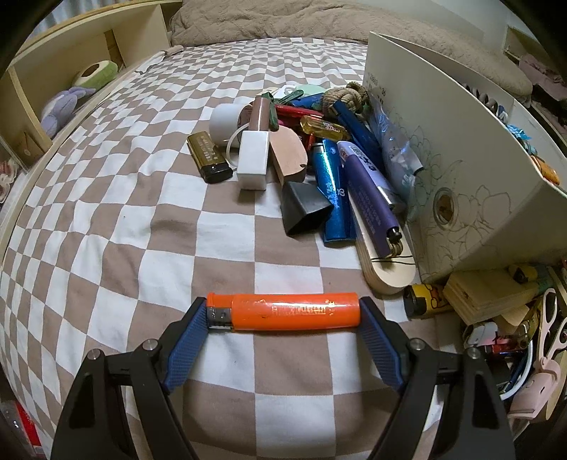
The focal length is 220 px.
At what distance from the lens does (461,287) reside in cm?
9.4

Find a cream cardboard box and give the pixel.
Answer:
[460, 159]

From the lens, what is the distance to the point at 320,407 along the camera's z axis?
88mm

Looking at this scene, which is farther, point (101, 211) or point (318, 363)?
point (101, 211)

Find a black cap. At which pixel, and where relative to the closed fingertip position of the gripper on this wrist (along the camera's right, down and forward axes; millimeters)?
(304, 209), offset (15, -55, 1)

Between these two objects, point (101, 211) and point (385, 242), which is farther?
point (101, 211)

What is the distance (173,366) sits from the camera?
0.204ft

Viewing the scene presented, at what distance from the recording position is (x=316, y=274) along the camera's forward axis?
0.13m

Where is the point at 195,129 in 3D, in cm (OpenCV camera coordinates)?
(-10.1, -13.3, 21.7)

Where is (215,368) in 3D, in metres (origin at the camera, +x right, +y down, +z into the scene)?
(-0.035, 0.066, 0.098)

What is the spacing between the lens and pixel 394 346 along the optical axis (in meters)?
0.07

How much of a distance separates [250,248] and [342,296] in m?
0.06

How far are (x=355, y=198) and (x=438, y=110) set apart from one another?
8.7 centimetres

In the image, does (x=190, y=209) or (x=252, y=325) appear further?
(x=190, y=209)

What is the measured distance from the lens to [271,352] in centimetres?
10.4

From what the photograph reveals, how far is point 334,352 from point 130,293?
0.427ft

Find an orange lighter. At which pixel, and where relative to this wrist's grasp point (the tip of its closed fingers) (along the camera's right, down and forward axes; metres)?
[293,311], offset (0.007, 0.000, -0.026)

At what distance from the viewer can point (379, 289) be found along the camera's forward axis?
12.2 cm

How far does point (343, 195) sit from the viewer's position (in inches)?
5.71

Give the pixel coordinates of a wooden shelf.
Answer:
(71, 71)

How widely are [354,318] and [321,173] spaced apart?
101 millimetres
